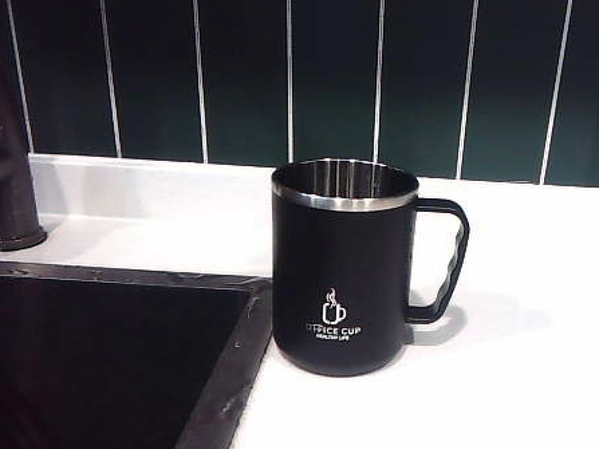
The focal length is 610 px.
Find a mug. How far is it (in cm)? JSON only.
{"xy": [343, 274], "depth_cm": 32.7}
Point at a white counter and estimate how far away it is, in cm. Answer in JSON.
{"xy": [596, 375], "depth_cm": 37.4}
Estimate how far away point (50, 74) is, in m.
0.533
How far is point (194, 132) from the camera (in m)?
0.551
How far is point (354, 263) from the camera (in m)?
0.325
